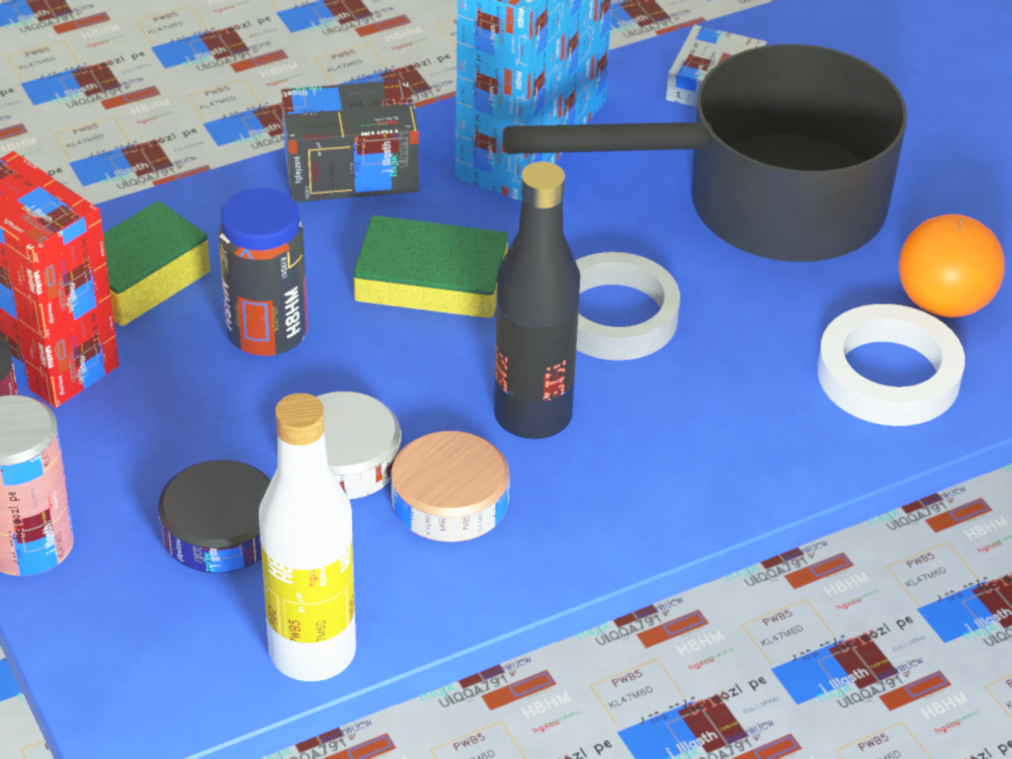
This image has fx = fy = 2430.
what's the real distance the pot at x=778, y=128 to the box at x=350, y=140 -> approximately 0.38 meters
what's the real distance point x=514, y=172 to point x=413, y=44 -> approximately 1.22 meters
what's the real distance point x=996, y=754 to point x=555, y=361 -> approximately 0.84 meters
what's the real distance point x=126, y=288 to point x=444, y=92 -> approximately 1.29 meters
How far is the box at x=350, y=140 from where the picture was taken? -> approximately 1.97 meters
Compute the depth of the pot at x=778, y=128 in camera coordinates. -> approximately 2.08 meters
